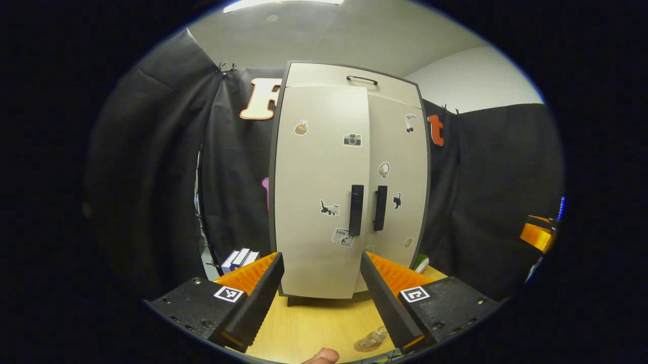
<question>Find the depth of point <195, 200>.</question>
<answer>24.7 inches</answer>
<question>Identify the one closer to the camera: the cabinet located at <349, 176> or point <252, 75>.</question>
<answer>the cabinet located at <349, 176></answer>
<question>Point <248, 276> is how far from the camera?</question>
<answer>3.7 inches</answer>
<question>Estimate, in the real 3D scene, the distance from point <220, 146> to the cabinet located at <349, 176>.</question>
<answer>26.2 inches</answer>
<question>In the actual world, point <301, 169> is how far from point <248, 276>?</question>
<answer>13.0 inches</answer>
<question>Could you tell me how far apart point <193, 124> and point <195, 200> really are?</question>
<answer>17.0 inches</answer>
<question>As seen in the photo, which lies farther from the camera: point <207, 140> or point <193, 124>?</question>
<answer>point <207, 140></answer>
